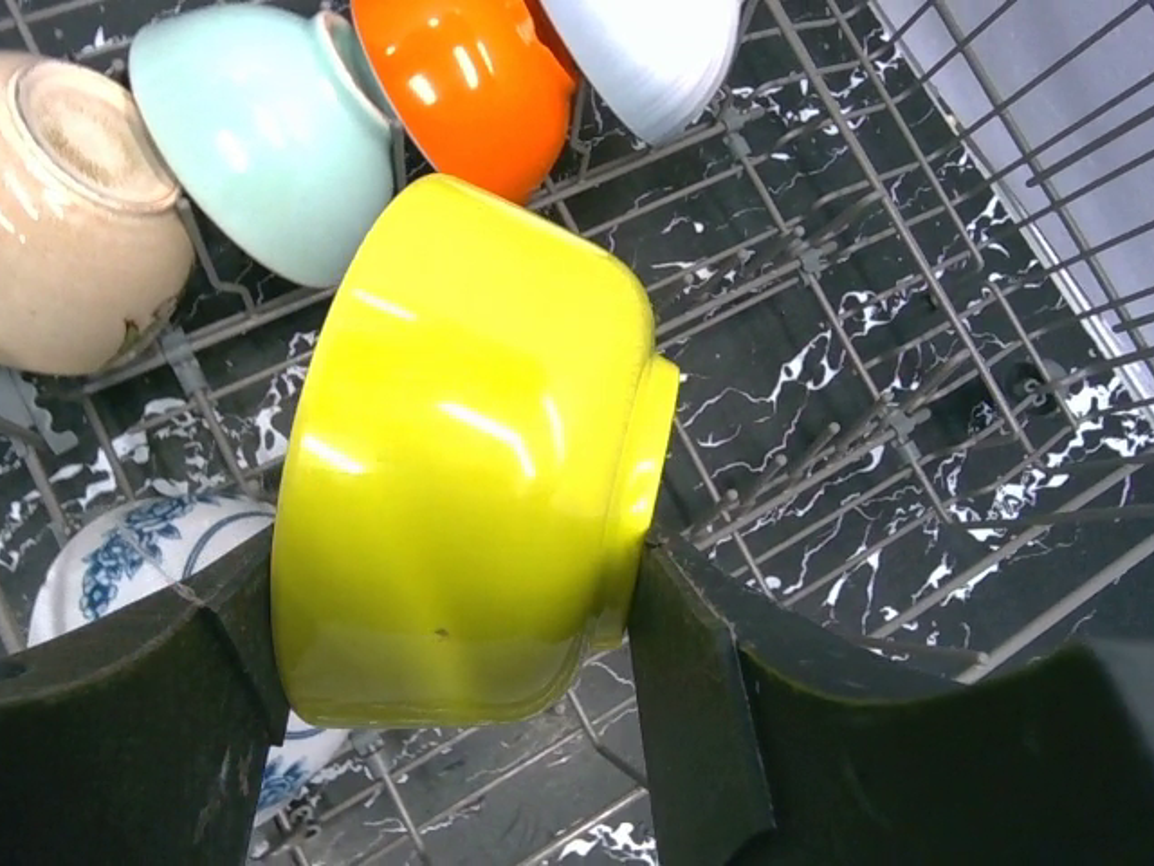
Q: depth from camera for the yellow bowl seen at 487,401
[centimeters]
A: 11.4 cm
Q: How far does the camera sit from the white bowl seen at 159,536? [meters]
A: 0.240 m
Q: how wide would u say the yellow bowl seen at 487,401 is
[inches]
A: 2.3 in
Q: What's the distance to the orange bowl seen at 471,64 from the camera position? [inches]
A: 11.9 in
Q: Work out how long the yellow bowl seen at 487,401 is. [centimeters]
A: 8.9 cm
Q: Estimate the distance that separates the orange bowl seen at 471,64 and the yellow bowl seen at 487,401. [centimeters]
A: 23.6 cm
